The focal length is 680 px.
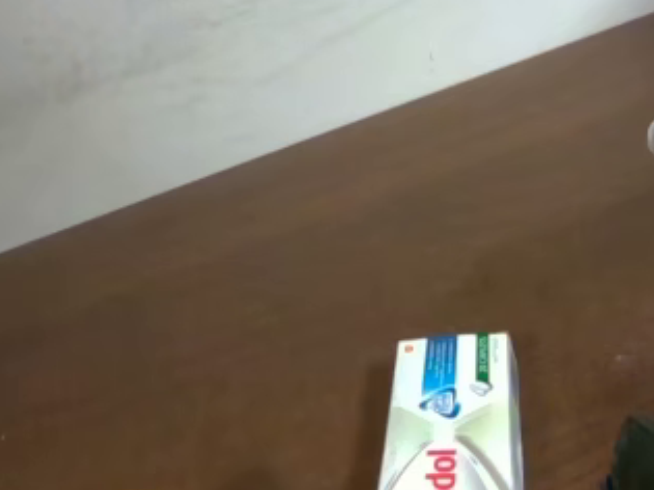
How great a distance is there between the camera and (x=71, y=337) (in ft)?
1.545

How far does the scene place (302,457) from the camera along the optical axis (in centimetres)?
32.1

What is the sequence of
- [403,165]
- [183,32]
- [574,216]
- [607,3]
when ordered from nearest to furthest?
1. [574,216]
2. [403,165]
3. [183,32]
4. [607,3]

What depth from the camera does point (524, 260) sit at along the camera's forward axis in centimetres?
38.8

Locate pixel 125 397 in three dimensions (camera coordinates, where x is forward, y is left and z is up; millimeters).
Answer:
(398, 120, -90)

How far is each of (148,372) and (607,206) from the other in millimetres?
291

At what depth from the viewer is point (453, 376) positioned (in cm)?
29.7

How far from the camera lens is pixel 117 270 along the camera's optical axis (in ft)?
1.745

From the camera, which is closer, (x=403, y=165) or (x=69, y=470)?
(x=69, y=470)

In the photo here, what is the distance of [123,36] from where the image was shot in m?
0.559

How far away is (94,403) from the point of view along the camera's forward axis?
40.2 centimetres

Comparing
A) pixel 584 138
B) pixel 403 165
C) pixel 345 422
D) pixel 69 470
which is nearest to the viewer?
pixel 345 422

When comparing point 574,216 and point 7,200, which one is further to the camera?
point 7,200

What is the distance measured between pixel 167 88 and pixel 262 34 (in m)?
0.097

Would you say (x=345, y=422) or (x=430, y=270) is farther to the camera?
(x=430, y=270)

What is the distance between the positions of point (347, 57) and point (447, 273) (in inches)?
10.72

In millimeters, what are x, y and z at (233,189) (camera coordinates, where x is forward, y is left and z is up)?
(585, 82, 49)

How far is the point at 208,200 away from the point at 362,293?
0.742ft

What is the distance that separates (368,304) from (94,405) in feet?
0.572

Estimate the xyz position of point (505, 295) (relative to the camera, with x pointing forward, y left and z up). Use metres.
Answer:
(0.369, -0.095, -0.027)

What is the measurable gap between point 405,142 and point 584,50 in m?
0.184

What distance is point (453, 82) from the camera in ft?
2.033

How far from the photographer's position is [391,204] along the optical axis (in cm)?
48.2
